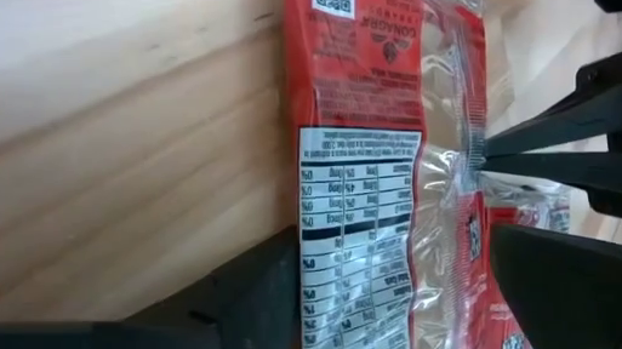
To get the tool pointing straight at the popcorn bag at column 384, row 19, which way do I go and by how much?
left by 0.3 centimetres, up by 5.8 centimetres
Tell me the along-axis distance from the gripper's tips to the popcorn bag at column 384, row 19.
1.4 centimetres
